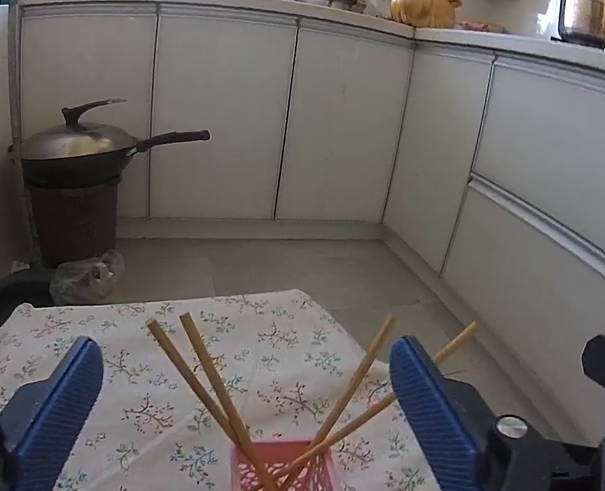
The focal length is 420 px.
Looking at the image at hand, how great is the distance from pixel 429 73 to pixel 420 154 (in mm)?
257

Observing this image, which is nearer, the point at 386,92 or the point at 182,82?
the point at 182,82

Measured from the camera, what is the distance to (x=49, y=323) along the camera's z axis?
0.487 m

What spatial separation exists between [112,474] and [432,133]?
46.34 inches

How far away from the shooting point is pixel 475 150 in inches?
40.26

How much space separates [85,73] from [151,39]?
0.206 metres

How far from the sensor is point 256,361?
508 mm

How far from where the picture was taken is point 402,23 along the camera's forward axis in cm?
119.6

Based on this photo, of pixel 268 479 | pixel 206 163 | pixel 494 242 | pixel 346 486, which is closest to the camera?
pixel 268 479

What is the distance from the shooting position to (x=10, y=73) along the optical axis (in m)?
0.621

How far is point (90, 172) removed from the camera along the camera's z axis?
84.4cm

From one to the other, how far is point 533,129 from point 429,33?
1.642 feet

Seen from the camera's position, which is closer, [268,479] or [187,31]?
[268,479]

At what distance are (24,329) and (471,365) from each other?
972 millimetres

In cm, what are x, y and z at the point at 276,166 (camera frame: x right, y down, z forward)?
(-7.7, -24.5, 129.0)

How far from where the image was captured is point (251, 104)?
1.171 metres

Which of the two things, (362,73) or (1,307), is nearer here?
(1,307)

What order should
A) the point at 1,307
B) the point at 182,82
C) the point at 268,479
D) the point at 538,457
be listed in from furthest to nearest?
the point at 182,82
the point at 1,307
the point at 268,479
the point at 538,457

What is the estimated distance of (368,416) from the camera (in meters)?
0.300

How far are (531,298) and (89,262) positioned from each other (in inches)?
37.61

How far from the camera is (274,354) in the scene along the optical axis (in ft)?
1.734

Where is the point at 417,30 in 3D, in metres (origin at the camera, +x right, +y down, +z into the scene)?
(0.382, -0.668, 1.168)

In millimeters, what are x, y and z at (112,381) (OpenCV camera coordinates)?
(-214, 159, 430)
